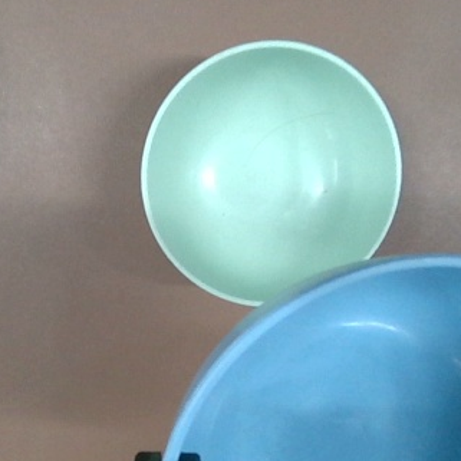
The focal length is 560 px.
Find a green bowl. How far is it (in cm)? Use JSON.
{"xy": [272, 158], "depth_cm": 32.9}
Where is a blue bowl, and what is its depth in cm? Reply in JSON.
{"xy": [431, 414], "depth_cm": 18.8}
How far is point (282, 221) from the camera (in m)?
0.335
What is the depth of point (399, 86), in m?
0.331
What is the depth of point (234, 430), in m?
0.185
